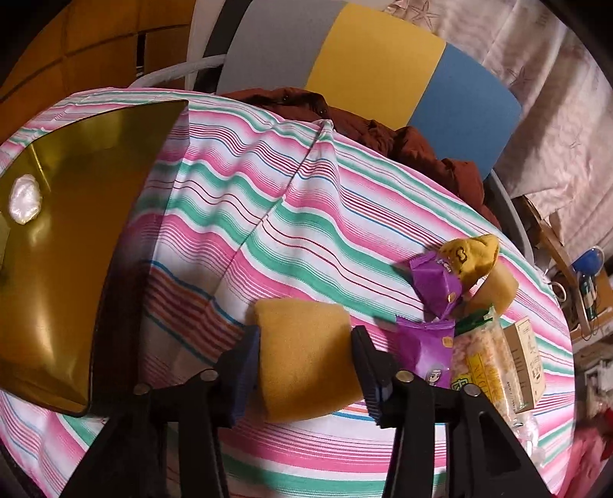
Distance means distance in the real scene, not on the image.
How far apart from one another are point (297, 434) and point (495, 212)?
2.782ft

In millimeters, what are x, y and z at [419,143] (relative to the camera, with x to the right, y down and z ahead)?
(304, -332, 512)

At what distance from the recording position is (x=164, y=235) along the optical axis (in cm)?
14.9

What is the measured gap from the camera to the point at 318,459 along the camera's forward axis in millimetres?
108

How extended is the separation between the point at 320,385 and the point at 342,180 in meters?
0.214

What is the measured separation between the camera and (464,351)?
0.471 feet

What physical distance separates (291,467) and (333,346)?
8.0 centimetres

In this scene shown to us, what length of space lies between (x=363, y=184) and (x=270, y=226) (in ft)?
0.459

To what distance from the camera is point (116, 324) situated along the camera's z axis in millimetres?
83

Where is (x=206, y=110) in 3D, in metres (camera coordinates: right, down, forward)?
(-0.144, -0.229, 0.266)

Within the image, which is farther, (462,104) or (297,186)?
(462,104)

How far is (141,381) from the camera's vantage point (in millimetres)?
100

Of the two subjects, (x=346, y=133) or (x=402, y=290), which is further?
(x=346, y=133)

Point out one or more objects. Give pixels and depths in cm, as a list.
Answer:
- yellow sponge (307, 356): 11.2 cm

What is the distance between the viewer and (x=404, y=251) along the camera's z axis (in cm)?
22.2

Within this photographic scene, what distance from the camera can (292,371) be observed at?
0.106 metres

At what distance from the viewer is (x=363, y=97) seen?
24.61 inches

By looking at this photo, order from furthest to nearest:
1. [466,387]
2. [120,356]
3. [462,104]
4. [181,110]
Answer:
[462,104] > [181,110] > [120,356] > [466,387]
